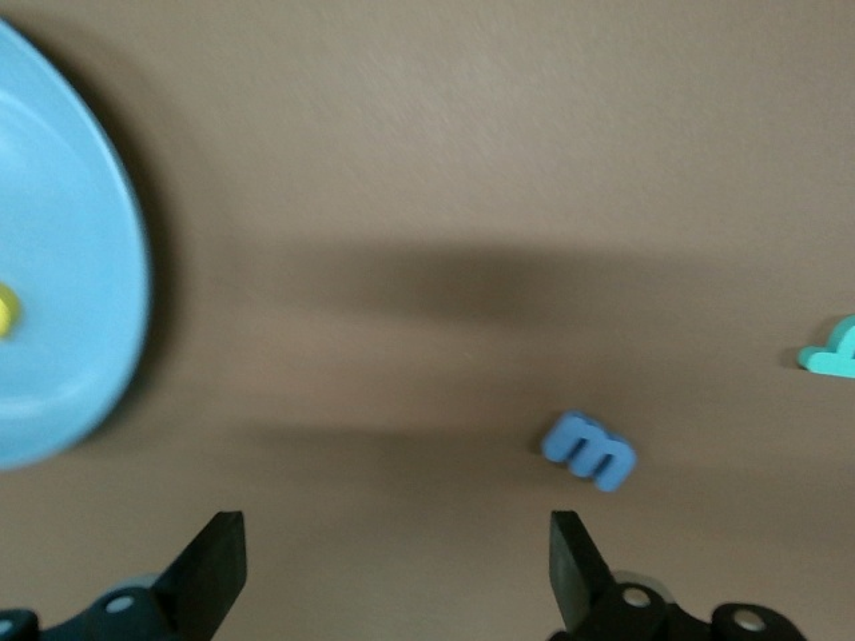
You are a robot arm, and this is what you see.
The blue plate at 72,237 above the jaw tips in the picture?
Yes.
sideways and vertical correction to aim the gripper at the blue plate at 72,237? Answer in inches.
I'd say 5.5 inches left and 3.7 inches up.
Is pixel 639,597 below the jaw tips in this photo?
Yes.
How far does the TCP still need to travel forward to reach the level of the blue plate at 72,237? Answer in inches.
That'd be 2.3 inches.
